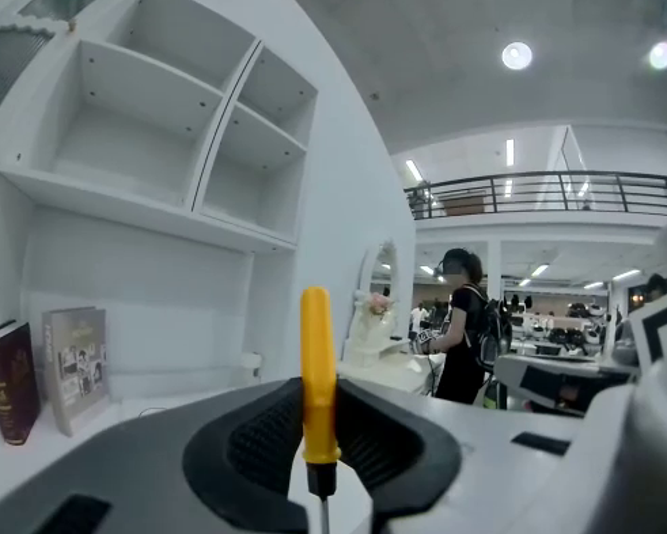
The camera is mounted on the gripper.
Tell me how far into the scene the surface at (177, 352) sits, measured from the camera. Tell me briefly.
The surface at (177, 352) is at a depth of 20.1 in.
Is the surface at (241, 374) more in the foreground than the screwdriver at (317, 385)? Return a boolean.
false
Estimate depth: the surface at (352, 98). Tell me briefly.
The surface at (352, 98) sits 52.5 in from the camera.
Tell me the distance between the camera and the surface at (455, 147). Use a full sentence.
Looking through the camera, the surface at (455, 147) is about 174.4 in away.
The surface at (158, 215) — depth? Use a full sentence.
The range from the camera to the surface at (158, 215) is 13.8 in.
Is the surface at (370, 216) at less than 130 in from the camera? Return a boolean.
true
